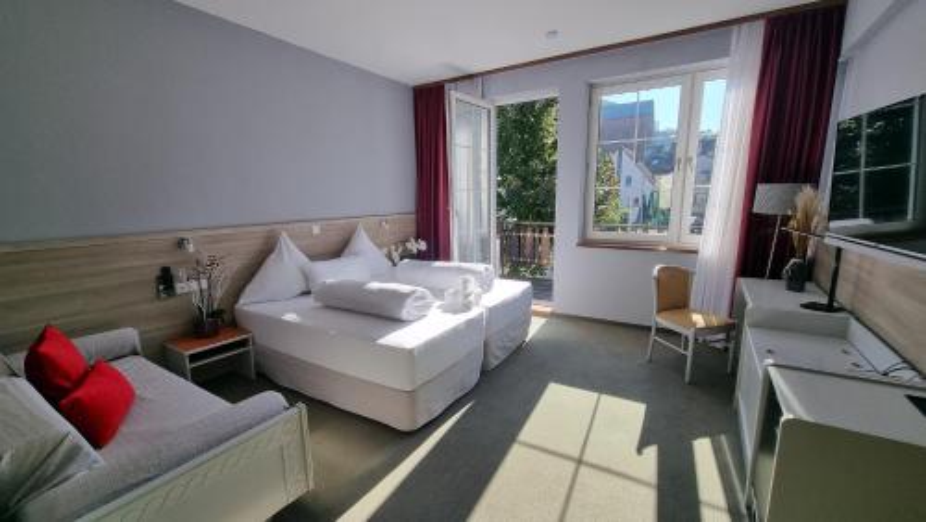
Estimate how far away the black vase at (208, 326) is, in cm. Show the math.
Edges: (192, 327), (221, 327)
Real size ~ 20.2 cm
Size in pixels = 221 - 192 = 29 px
Focal length ~ 390 px
Depth = focal length * real size / size in pixels = 390 * 20.2 / 29 = 271.7 cm
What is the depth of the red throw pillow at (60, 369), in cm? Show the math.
Edges: (31, 343), (77, 386)
Real size ~ 26.5 cm
Size in pixels = sqrt((77 - 31)**2 + (386 - 343)**2) = 63 px
Depth = focal length * real size / size in pixels = 390 * 26.5 / 63 = 164.0 cm
